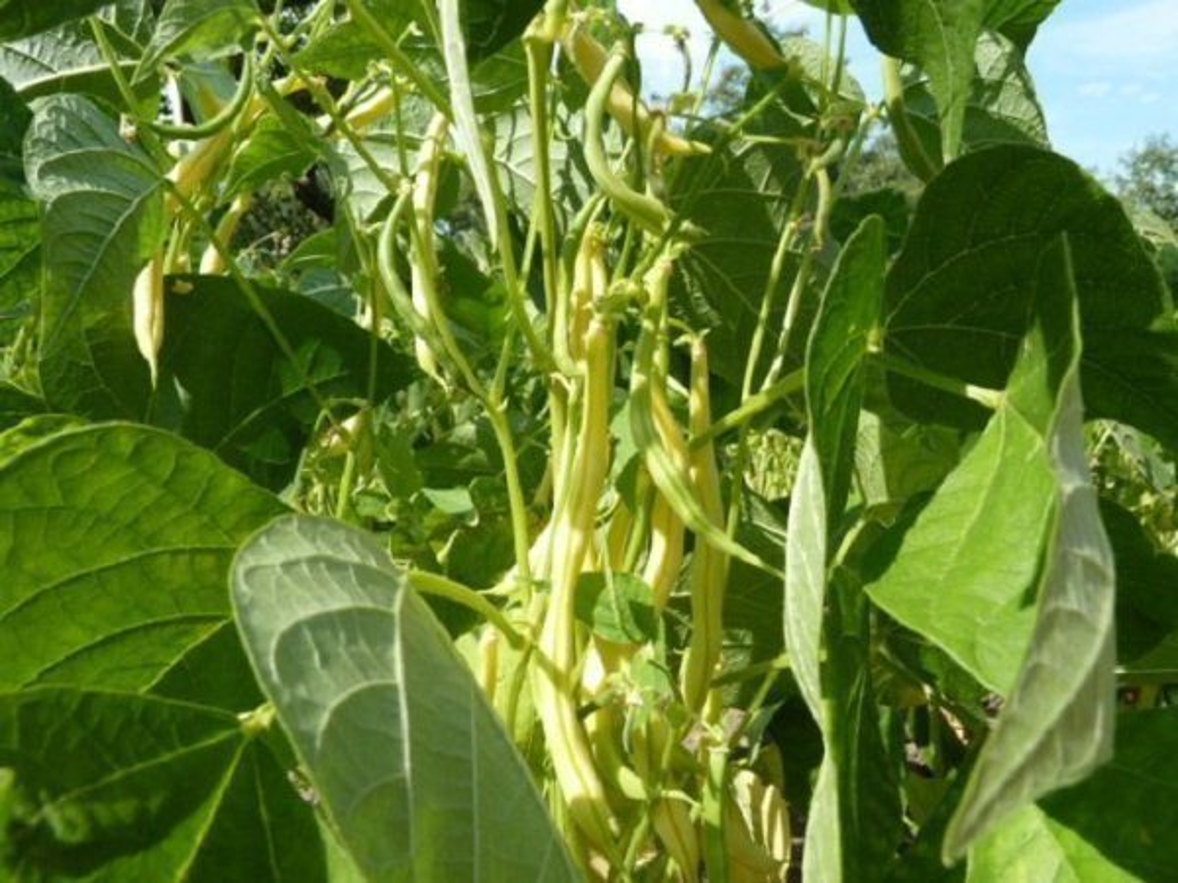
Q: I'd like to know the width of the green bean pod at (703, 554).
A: 1.1 centimeters.
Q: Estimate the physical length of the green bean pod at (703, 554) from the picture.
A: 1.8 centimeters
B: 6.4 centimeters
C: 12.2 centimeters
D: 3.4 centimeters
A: C
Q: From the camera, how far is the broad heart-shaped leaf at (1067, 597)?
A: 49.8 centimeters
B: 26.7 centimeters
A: A
